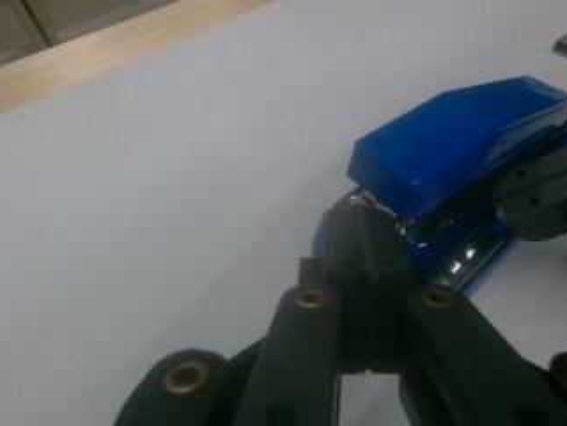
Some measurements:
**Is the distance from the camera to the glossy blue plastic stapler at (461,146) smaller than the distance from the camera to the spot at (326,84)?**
yes

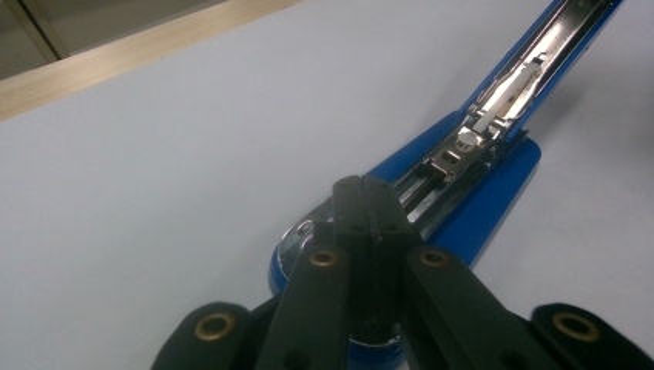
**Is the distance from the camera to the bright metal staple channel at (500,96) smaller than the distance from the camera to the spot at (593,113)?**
yes

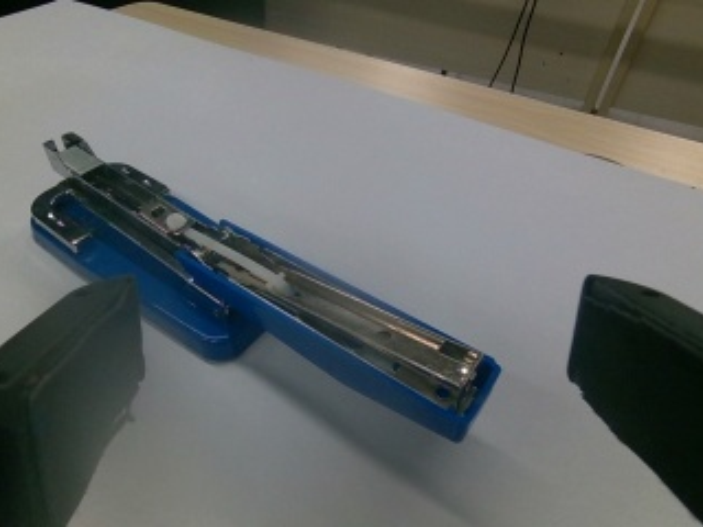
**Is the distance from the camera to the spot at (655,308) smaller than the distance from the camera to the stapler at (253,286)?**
yes

